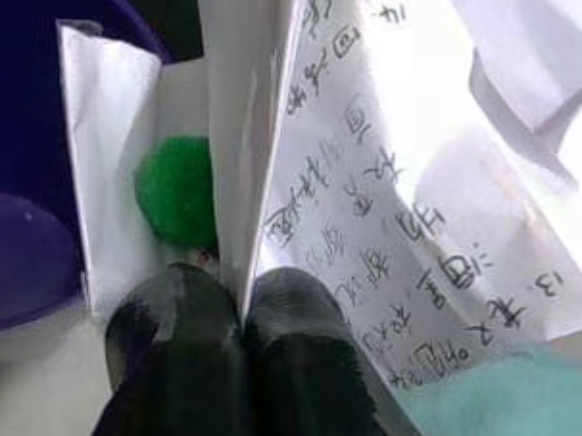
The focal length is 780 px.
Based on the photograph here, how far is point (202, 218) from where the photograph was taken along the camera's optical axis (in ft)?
0.389

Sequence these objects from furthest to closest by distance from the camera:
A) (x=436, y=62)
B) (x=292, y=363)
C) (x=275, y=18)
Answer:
1. (x=436, y=62)
2. (x=275, y=18)
3. (x=292, y=363)

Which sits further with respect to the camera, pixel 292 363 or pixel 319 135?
pixel 319 135

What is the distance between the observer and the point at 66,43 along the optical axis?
116 mm

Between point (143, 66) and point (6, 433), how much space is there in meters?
0.649

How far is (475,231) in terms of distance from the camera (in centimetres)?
11.7

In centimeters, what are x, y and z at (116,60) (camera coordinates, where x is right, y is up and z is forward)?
(-2.7, 2.5, 12.2)

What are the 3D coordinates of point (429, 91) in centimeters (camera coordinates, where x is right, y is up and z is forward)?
(1.9, 1.8, 11.9)

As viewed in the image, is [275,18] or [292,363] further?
[275,18]

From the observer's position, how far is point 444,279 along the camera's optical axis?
118 millimetres

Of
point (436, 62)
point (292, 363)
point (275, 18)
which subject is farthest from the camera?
point (436, 62)

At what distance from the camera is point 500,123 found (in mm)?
126

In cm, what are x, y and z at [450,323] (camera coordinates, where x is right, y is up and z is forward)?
(2.3, -1.6, 12.1)

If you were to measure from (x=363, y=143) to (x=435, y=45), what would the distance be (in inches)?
0.76

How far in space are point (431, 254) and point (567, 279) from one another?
0.018 metres

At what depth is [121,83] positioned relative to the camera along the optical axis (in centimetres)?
12.3

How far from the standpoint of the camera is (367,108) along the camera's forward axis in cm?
11.4

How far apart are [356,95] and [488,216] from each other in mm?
25

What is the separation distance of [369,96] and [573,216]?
0.035 meters

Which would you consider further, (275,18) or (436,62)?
(436,62)

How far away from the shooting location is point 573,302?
0.116 metres

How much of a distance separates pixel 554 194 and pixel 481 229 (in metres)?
0.013

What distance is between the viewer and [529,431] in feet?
1.151
